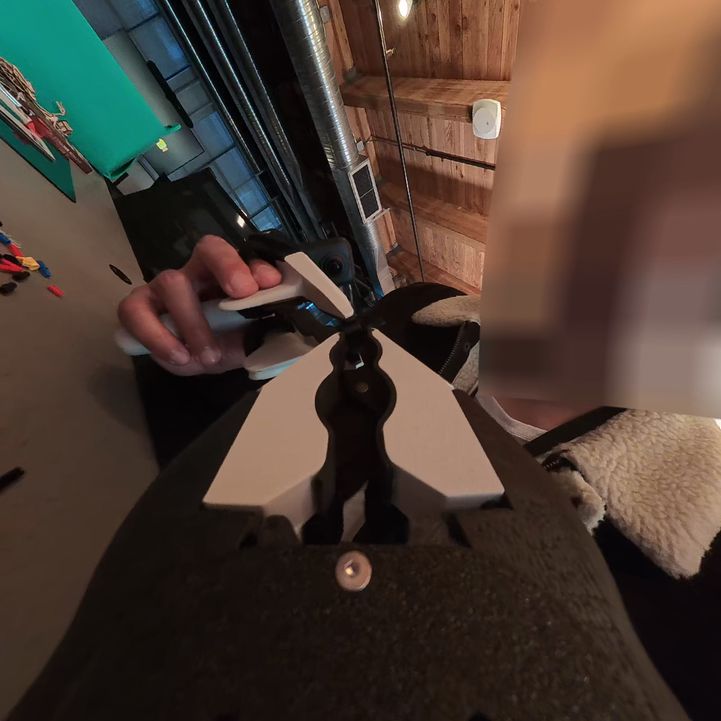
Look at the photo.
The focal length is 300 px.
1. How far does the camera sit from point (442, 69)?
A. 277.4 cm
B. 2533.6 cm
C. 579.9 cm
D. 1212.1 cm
A. 277.4 cm
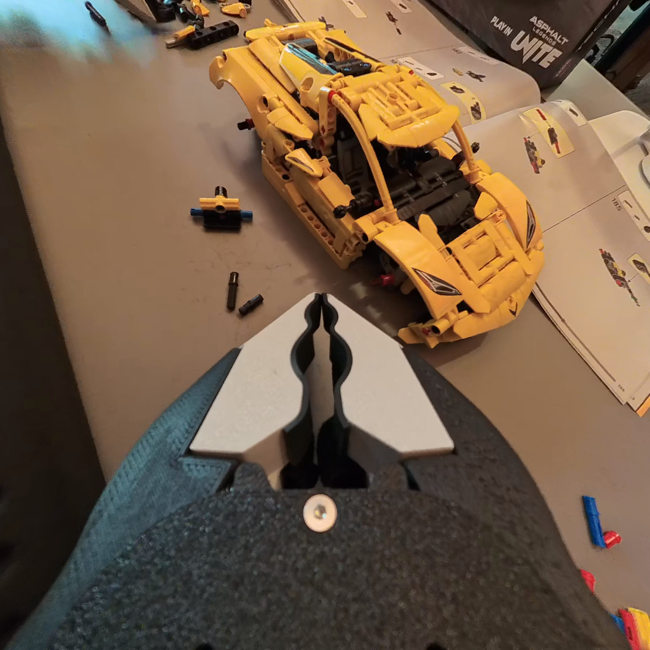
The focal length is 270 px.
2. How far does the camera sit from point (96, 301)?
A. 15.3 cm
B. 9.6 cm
A. 15.3 cm
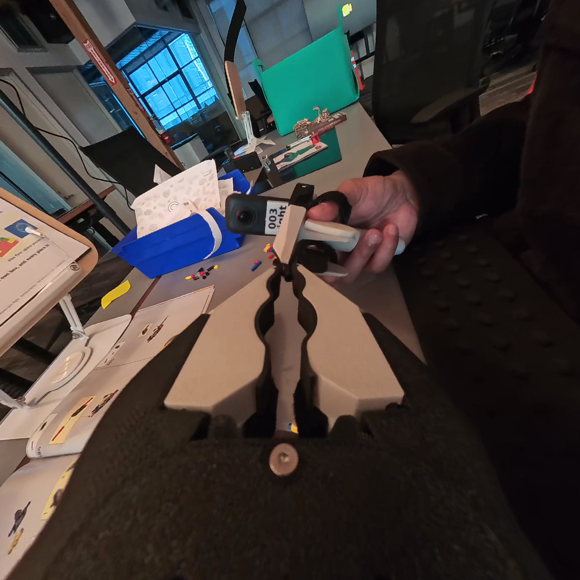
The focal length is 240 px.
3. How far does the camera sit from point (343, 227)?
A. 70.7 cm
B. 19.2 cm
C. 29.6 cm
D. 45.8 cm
B. 19.2 cm
